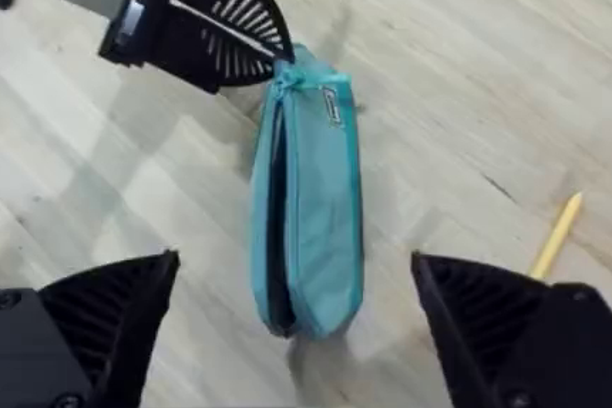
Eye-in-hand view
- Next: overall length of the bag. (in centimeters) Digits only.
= 23
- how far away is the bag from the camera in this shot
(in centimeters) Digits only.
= 37
